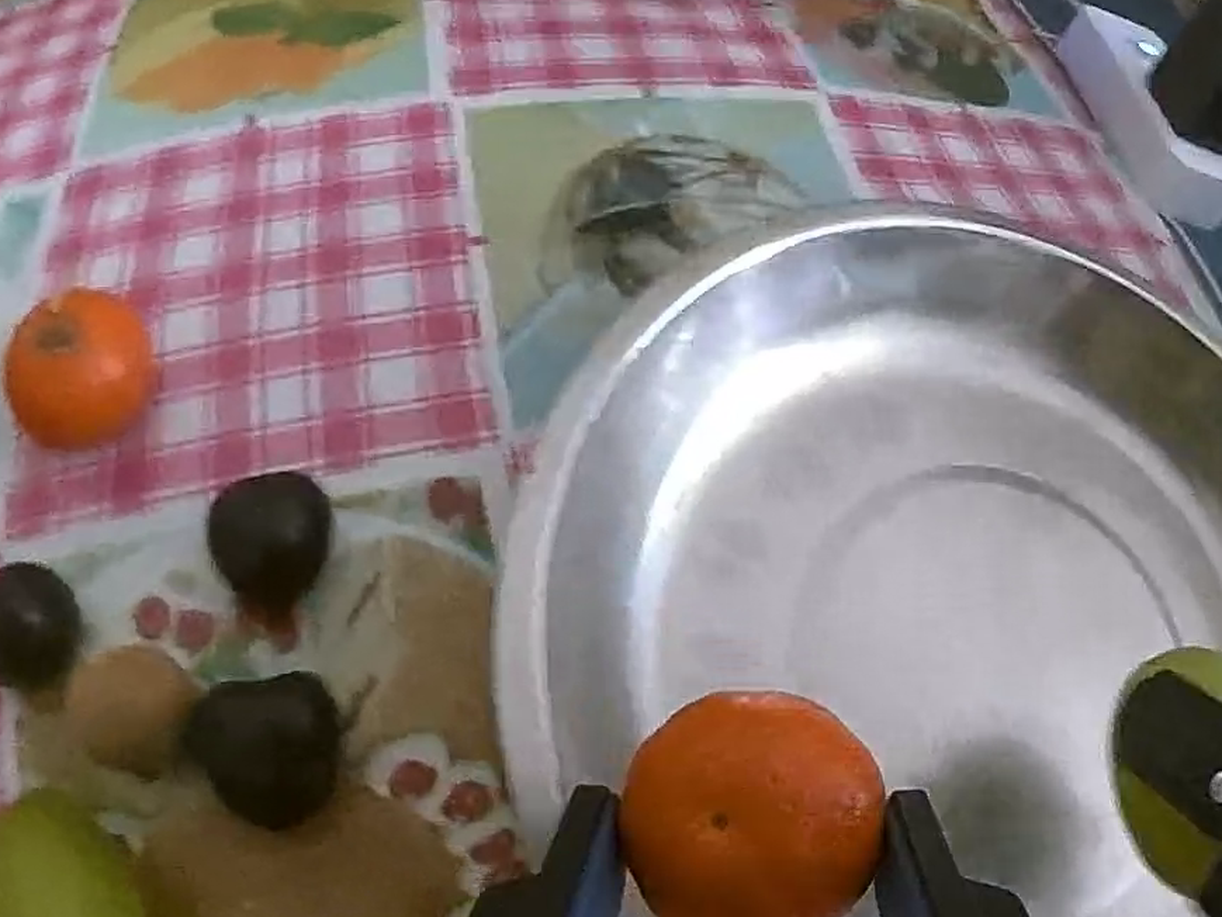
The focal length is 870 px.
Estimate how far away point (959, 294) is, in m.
0.21
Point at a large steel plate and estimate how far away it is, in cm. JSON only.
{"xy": [951, 380], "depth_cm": 22.0}
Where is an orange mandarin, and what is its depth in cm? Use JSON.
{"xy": [753, 816], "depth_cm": 10.3}
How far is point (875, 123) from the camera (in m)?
0.26
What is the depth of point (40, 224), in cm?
16.7
